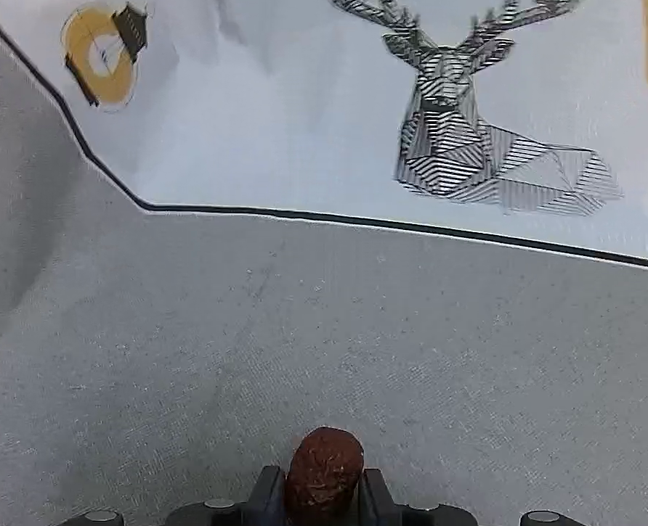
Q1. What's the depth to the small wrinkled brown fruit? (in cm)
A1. About 13.4 centimetres.

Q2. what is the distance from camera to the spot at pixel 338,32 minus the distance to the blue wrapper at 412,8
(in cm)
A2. I can't see the blue wrapper here.

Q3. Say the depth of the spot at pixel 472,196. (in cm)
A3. Close to 27.6 centimetres.

